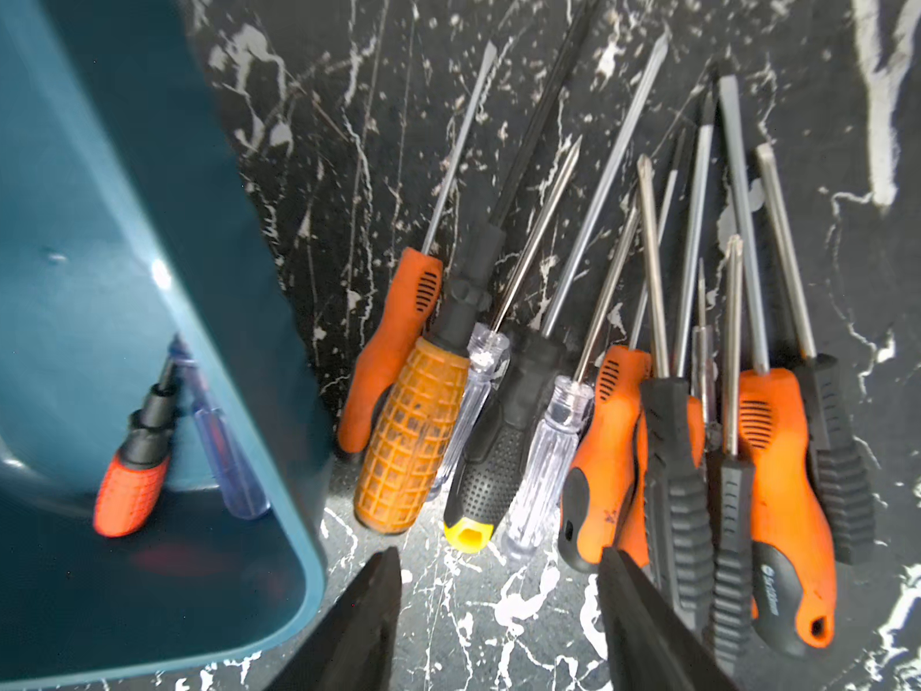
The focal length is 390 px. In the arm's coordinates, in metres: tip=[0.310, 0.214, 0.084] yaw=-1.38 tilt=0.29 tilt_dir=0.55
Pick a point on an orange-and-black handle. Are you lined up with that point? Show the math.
Orange-and-black handle: pixel (123, 504)
Going straight down, the gripper lands at: (519, 466)
Error right in the picture ≈ -0.158 m
Error up in the picture ≈ -0.019 m
Picture right, in the arm's axes = (cos(yaw), sin(yaw)) = (cos(-1.38), sin(-1.38)) = (0.190, -0.982)
Picture up, in the arm's axes = (-sin(yaw), cos(yaw)) = (0.982, 0.190)
Move = error right × picture right + error up × picture up = -0.158 × (0.190, -0.982) + (-0.019) × (0.982, 0.190) = (-0.049, 0.152) m
New position = tip + move = (0.310, 0.214) + (-0.049, 0.152) = (0.261, 0.366) m
Length of the move = √((-0.049)² + 0.152²) = 0.160 m
Lined up (within 0.02 m)? 0.160 ≥ 0.02, so no
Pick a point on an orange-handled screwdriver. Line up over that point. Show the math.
Orange-handled screwdriver: pixel (415, 285)
Going straight down, the gripper lands at: (519, 466)
Error right in the picture ≈ -0.039 m
Error up in the picture ≈ 0.063 m
Picture right, in the arm's axes = (cos(yaw), sin(yaw)) = (cos(-1.38), sin(-1.38)) = (0.190, -0.982)
Picture up, in the arm's axes = (-sin(yaw), cos(yaw)) = (0.982, 0.190)
Move = error right × picture right + error up × picture up = -0.039 × (0.190, -0.982) + 0.063 × (0.982, 0.190) = (0.054, 0.050) m
New position = tip + move = (0.310, 0.214) + (0.054, 0.050) = (0.364, 0.264) m
Length of the move = √(0.054² + 0.050²) = 0.074 m
Lined up to begin with (within 0.02 m)? 0.074 ≥ 0.02, so no
